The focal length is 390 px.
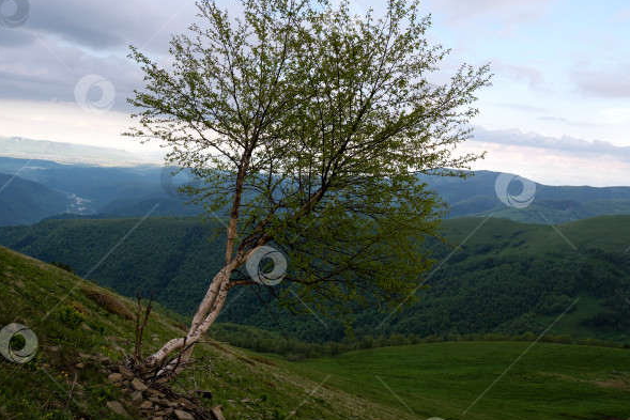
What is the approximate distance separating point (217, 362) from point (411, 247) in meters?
15.6

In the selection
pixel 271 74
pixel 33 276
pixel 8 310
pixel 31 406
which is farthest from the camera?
pixel 33 276

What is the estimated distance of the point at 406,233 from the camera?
12.9 meters

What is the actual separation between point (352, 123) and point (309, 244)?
432cm

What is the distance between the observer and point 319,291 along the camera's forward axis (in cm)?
1341

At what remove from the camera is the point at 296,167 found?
13475 mm

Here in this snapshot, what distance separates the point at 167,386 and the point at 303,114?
9.37 m

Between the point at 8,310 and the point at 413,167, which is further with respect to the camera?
the point at 413,167

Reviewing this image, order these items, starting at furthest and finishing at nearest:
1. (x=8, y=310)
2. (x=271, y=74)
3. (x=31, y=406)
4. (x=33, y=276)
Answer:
(x=33, y=276), (x=271, y=74), (x=8, y=310), (x=31, y=406)

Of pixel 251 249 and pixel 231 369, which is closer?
pixel 251 249

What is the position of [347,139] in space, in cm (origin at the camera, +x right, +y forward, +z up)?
(108, 1275, 236)

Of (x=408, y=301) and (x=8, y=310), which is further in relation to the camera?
(x=408, y=301)

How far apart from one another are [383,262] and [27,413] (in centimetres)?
988

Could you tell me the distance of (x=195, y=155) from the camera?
14.0 metres

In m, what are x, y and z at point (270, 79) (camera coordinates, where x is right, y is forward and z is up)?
(-1.50, 13.05, 4.44)

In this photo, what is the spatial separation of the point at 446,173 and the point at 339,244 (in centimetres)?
484

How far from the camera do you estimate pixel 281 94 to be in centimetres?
1335

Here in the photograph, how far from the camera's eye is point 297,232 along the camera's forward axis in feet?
42.9

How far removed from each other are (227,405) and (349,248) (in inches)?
283

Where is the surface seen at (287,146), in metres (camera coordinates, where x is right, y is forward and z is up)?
(-0.97, 13.81, 2.28)

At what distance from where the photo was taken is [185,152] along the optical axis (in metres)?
13.8

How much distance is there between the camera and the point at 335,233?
13.2 metres

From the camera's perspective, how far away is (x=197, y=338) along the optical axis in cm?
1240
